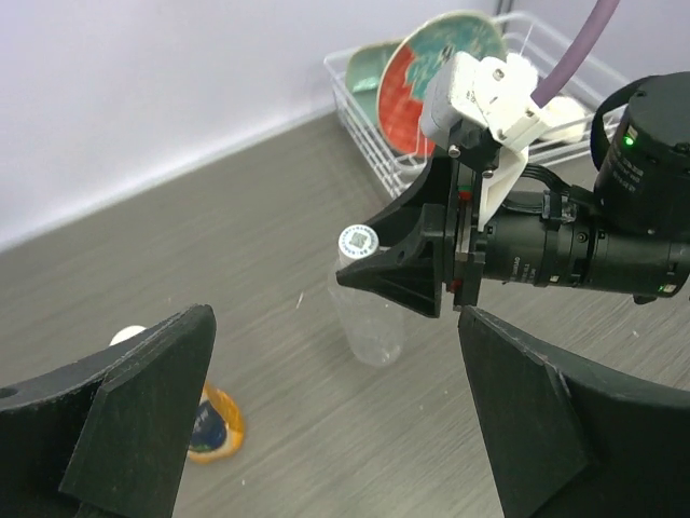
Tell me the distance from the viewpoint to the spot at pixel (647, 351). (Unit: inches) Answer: 19.8 inches
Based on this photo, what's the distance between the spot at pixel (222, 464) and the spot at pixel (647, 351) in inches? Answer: 19.9 inches
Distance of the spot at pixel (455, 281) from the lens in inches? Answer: 10.0 inches
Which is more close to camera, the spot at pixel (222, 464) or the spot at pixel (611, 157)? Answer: the spot at pixel (611, 157)
